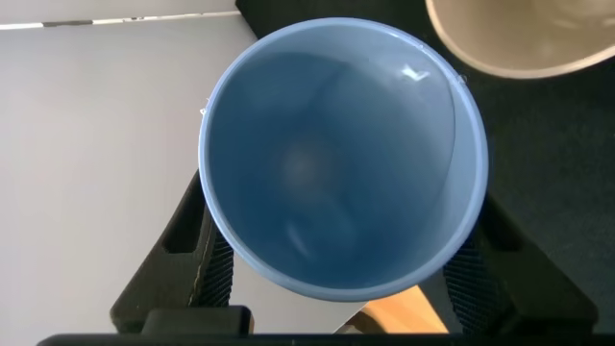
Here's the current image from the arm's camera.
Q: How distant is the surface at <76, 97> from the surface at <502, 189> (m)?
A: About 0.412 meters apart.
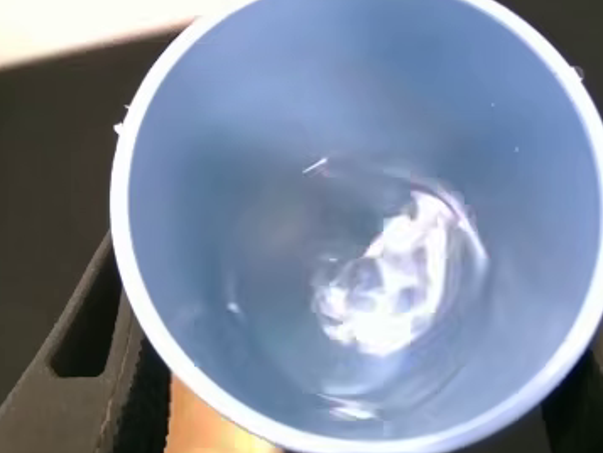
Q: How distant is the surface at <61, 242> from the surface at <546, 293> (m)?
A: About 0.348 meters apart.
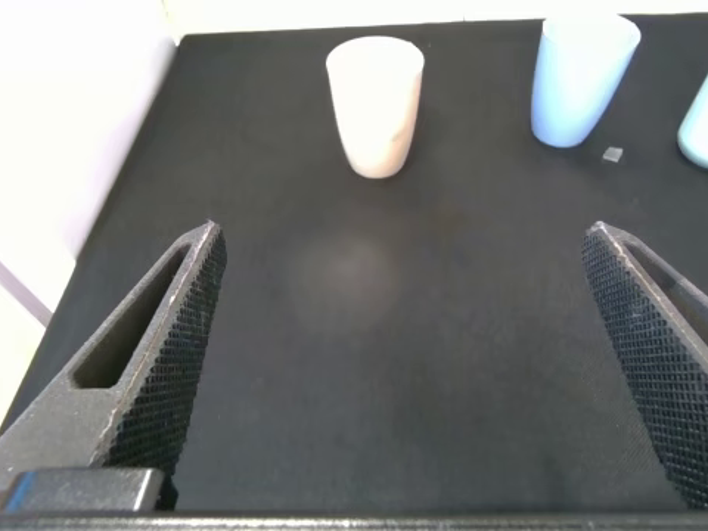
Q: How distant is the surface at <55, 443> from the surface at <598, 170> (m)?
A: About 0.528 meters apart.
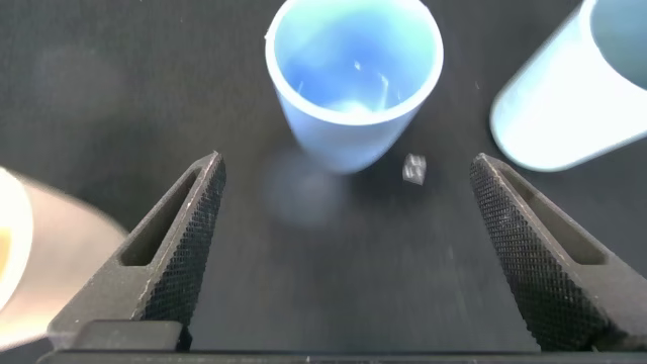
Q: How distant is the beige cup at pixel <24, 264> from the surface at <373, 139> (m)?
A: About 0.146 meters apart.
